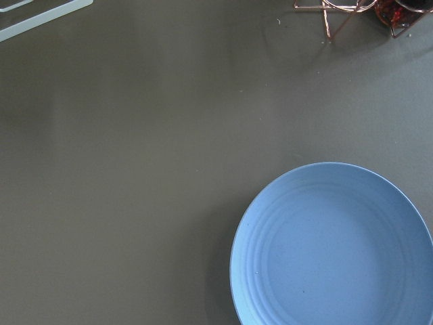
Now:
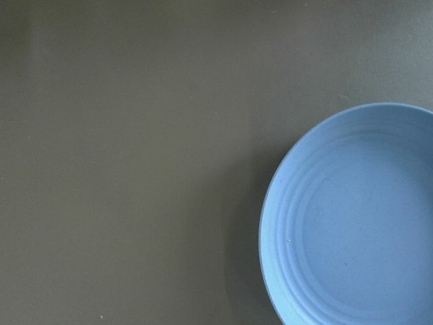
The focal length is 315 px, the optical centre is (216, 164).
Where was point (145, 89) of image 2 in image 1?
[142, 153]
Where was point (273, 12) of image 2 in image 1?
[241, 91]
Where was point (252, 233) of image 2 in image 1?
[226, 266]
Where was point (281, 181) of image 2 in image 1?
[247, 224]
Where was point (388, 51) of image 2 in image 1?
[333, 119]
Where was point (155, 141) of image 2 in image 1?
[149, 194]
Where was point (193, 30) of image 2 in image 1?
[179, 107]
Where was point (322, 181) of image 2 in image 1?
[282, 223]
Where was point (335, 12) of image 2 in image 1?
[290, 90]
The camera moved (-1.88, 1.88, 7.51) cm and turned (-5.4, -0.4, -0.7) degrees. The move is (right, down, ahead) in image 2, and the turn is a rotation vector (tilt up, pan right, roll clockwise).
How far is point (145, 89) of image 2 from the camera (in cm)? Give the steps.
Same point in image 1: (142, 153)
Lens distortion: small
Corrected for the turn = (142, 153) rotated by (5.4, 0.4, 0.7) degrees = (144, 122)
Shift in y = 122 - 89 = 33 px
Pixels from centre = 122 - 164 = -42 px
Depth = (focal length · move down - pixels from centre · move ahead) / shift = (315 · 1.88 - (-42) · 7.51) / 33 = (592.2 - (-315.42)) / 33 = 907.62 / 33 = 27.5 cm
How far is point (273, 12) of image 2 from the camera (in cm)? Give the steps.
Same point in image 1: (241, 91)
Lens distortion: small
Corrected for the turn = (241, 91) rotated by (5.4, 0.4, 0.7) degrees = (245, 59)
Shift in y = 59 - 12 = 47 px
Pixels from centre = 59 - 164 = -105 px
Depth = (focal length · move down - pixels from centre · move ahead) / shift = (315 · 1.88 - (-105) · 7.51) / 47 = (592.2 - (-788.55)) / 47 = 1380.75 / 47 = 29.4 cm
